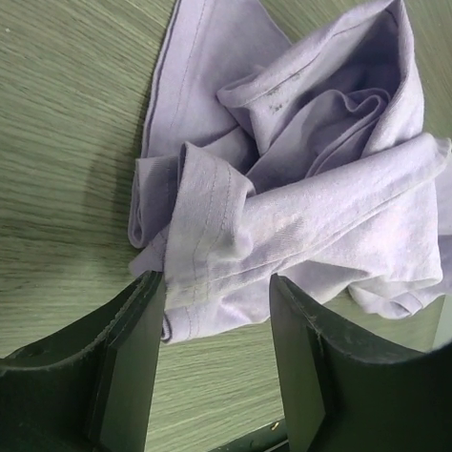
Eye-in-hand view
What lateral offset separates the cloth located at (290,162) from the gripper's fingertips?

right by 4.1 cm

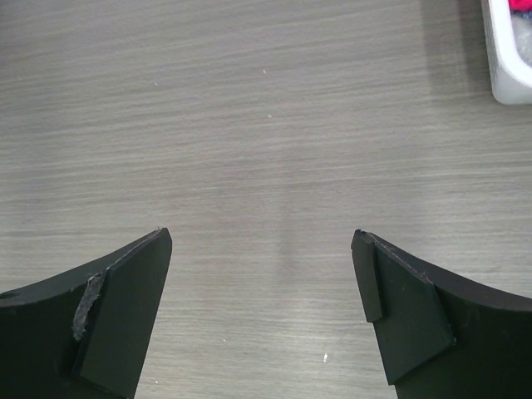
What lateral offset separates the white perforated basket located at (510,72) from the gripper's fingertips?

right by 19.4 cm

